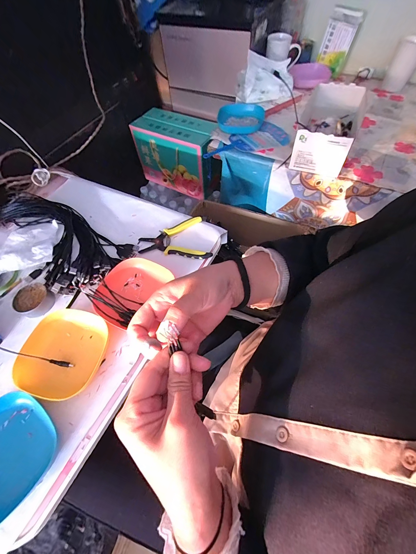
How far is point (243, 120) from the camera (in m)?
0.693
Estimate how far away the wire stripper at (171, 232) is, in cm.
52.4
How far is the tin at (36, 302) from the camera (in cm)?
45.9
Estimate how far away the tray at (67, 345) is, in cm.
40.3
